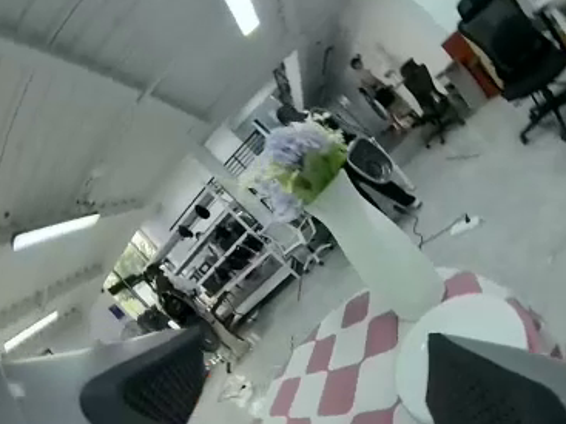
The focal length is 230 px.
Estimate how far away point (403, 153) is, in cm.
359.7
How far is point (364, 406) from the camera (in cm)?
25.4
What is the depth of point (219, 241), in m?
3.388
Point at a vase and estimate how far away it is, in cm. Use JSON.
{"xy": [397, 272], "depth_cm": 29.9}
